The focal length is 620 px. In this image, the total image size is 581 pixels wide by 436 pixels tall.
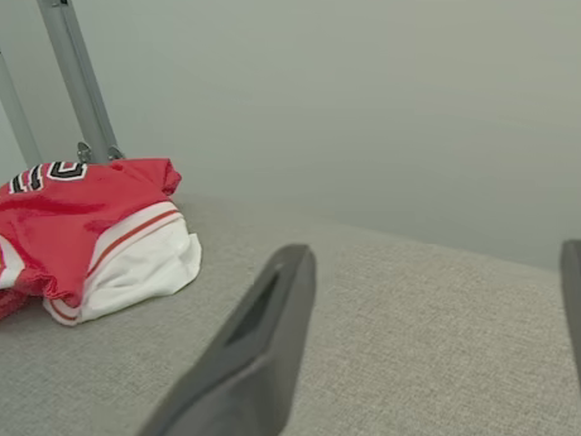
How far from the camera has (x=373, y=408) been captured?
0.969 ft

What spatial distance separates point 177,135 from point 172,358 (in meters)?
0.666

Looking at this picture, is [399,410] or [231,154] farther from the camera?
[231,154]

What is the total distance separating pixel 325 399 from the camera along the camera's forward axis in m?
0.306

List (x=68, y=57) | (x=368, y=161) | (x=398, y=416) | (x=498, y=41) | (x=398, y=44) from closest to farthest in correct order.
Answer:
(x=398, y=416), (x=498, y=41), (x=398, y=44), (x=368, y=161), (x=68, y=57)

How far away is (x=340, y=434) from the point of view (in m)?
0.285

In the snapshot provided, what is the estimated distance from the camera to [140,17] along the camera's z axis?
91.4 centimetres

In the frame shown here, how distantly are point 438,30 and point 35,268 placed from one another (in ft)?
1.480

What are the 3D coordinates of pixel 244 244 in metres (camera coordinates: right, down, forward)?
(-0.032, 0.019, 0.469)

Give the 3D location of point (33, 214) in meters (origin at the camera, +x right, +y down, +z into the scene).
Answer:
(-0.176, -0.003, 0.475)

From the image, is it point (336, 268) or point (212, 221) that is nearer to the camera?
point (336, 268)

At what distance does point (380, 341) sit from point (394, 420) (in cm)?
6.0

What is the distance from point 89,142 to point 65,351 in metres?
0.759

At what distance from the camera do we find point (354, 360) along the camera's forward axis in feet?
1.077

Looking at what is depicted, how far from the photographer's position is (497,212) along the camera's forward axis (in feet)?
2.319

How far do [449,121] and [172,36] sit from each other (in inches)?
16.46

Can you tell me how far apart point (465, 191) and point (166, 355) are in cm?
46.3

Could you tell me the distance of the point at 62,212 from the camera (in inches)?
18.81

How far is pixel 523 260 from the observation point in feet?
2.339

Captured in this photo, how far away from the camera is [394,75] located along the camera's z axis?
0.707 metres

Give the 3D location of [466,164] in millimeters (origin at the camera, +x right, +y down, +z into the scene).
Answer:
(204, -62, 702)

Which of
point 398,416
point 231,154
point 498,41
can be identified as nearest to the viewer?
point 398,416

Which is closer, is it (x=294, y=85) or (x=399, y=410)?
(x=399, y=410)
